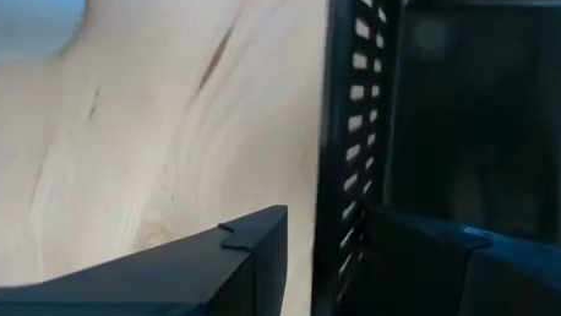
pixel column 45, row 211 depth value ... 15.4 centimeters
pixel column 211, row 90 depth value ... 13.4 centimeters
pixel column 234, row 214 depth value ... 14.2 centimeters
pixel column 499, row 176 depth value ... 12.6 centimeters
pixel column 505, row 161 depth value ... 12.5 centimeters
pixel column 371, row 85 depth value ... 10.5 centimeters
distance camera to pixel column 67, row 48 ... 13.8 centimeters
